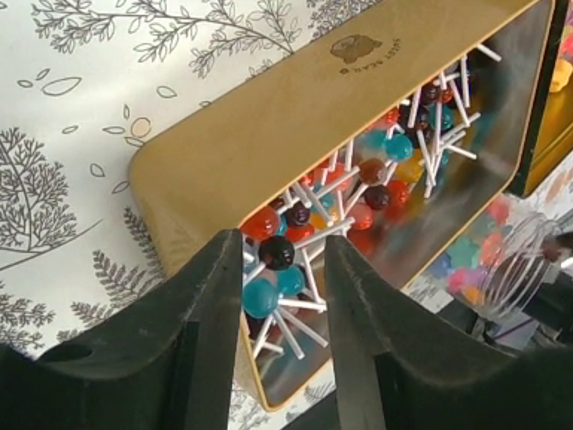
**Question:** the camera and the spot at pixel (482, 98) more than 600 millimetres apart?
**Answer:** no

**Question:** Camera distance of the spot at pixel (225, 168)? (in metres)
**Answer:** It's about 0.178 metres away.

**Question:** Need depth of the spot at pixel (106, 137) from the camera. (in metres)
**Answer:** That's 0.180 metres.

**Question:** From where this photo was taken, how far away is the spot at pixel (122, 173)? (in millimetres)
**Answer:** About 192 millimetres from the camera.

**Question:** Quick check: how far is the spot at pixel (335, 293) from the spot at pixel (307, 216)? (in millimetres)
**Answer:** Looks like 128 millimetres.

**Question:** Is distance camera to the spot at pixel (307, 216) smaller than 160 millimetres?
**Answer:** no

